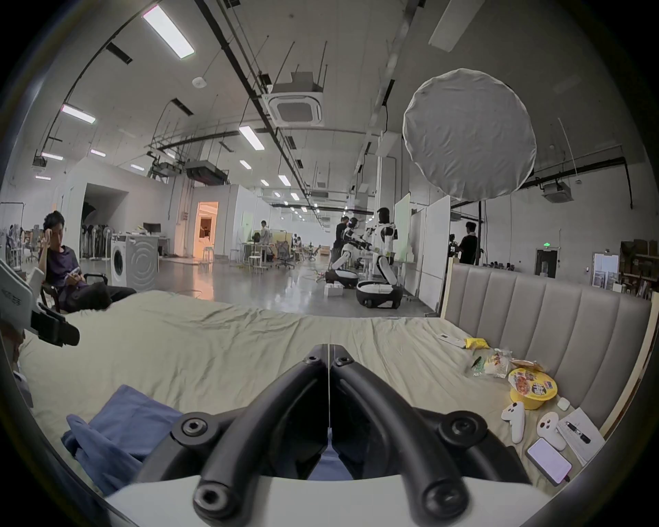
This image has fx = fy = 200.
Q1. Range to the spot at column 477, row 361? [metres] Leave out the unit.
A1. 0.53

Q2. Estimate the distance between the camera and the spot at column 299, row 115. [metres] Leave out the unit.
A2. 2.80

Q3. Is the spot at column 369, row 165 less than 4 metres away from where the picture was taken? Return a boolean.
A3. False

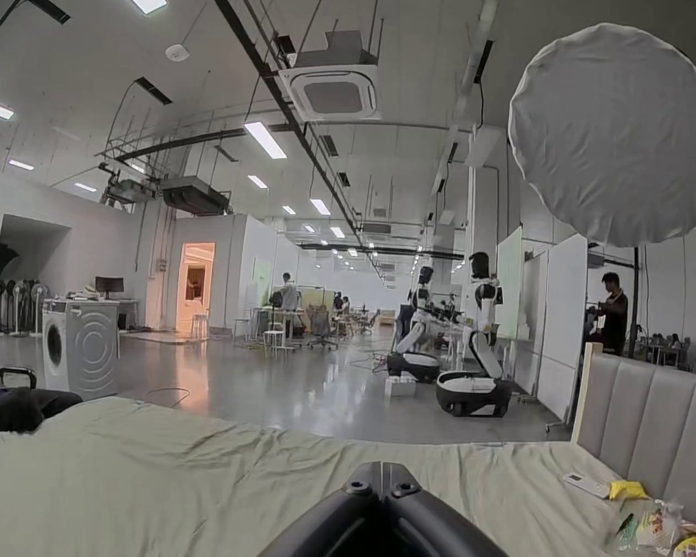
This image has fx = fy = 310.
Q4. Range to the spot at column 470, row 388? [metres] Leave out the unit.
A4. 2.46

Q5. Estimate the distance between the camera and the spot at column 392, row 238. [metres] Leave out the unit.
A5. 7.46

Q6. Is the spot at column 424, row 400 less than 7 metres away from where the picture was taken? Return a boolean.
A6. True

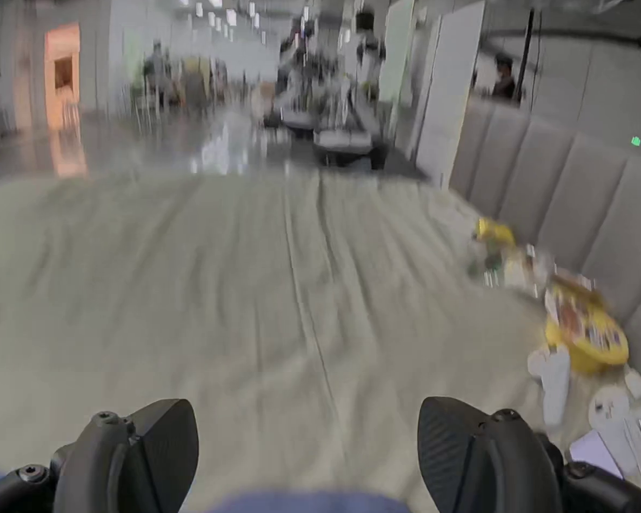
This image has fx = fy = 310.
Q7. Range to the spot at column 281, row 91? [metres] Leave out the unit.
A7. 3.88

Q8. Estimate the distance between the camera and the spot at column 240, row 360. [metres] Leave out the unit.
A8. 0.33

Q9. Is the spot at column 97, row 310 less than 0.2 metres away from where the picture was taken? Return a boolean.
A9. False

